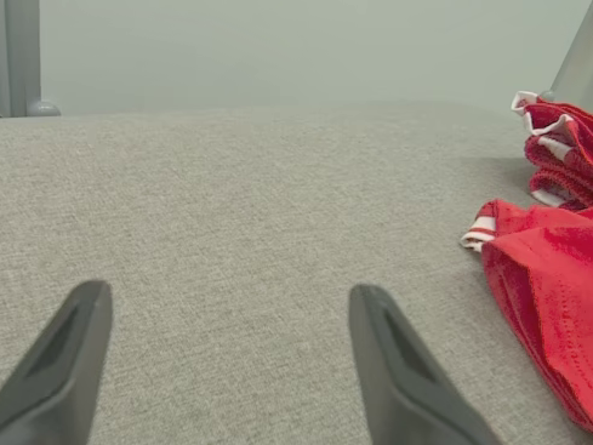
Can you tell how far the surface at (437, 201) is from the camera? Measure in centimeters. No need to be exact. 38 centimeters
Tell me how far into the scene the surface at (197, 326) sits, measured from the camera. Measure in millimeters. 228 millimeters
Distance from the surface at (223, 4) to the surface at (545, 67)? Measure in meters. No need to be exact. 0.74 meters
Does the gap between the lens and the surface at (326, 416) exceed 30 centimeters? no
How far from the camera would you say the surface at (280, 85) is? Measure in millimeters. 885 millimeters
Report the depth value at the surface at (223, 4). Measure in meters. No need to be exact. 0.77 meters
